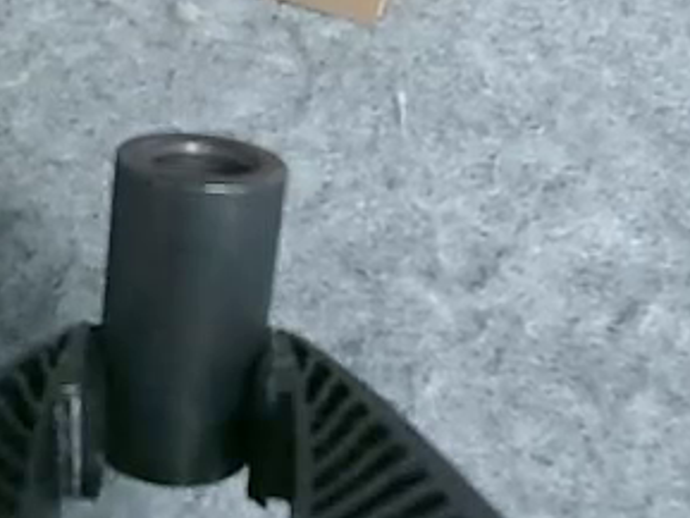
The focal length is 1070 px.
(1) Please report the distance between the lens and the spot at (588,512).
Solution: approximately 7.7 inches
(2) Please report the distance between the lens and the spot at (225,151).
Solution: approximately 4.9 inches
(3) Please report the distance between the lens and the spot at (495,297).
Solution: approximately 8.5 inches
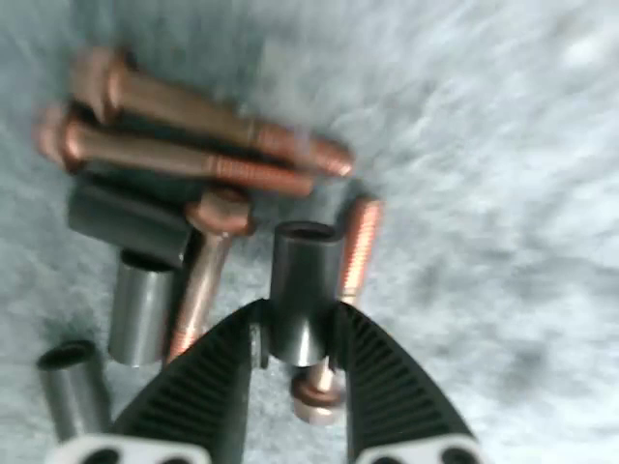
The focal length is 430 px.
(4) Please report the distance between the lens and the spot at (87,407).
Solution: approximately 5.8 inches
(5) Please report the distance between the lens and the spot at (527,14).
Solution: approximately 4.4 inches
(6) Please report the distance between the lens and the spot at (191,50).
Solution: approximately 4.6 inches
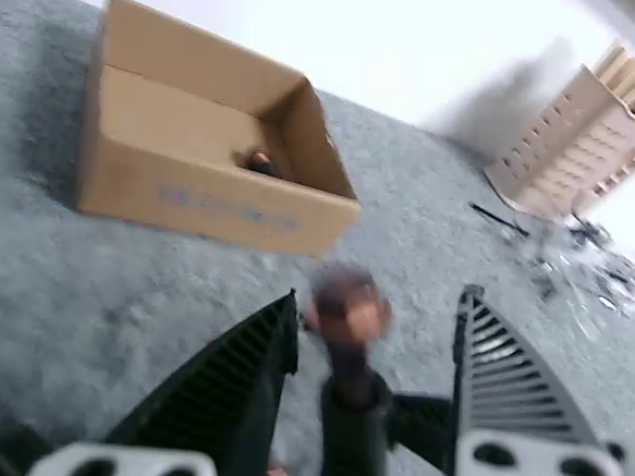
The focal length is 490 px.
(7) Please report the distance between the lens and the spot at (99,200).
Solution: approximately 9.7 inches
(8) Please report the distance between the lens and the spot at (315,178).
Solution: approximately 13.7 inches
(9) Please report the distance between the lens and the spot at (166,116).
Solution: approximately 13.4 inches
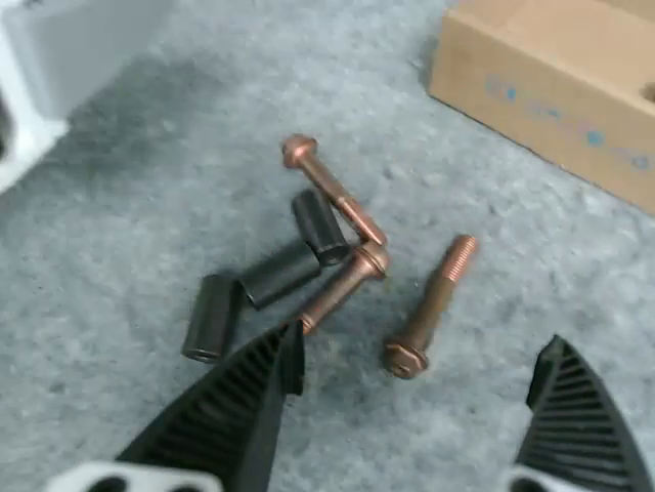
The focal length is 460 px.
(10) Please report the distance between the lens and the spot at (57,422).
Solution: approximately 7.2 inches
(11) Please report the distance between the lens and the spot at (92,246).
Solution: approximately 8.8 inches
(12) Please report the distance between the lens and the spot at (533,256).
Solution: approximately 8.5 inches
